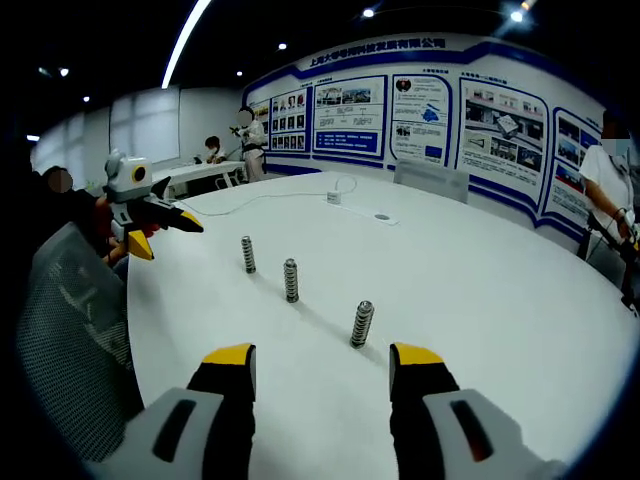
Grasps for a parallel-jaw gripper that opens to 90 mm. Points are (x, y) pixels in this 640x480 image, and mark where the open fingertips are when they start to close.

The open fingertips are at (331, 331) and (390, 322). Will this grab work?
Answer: Yes

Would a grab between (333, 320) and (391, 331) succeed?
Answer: Yes

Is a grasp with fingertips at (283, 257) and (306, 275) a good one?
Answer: No

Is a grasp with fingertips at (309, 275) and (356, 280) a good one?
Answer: No

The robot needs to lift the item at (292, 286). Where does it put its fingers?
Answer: [[273, 278], [310, 286]]

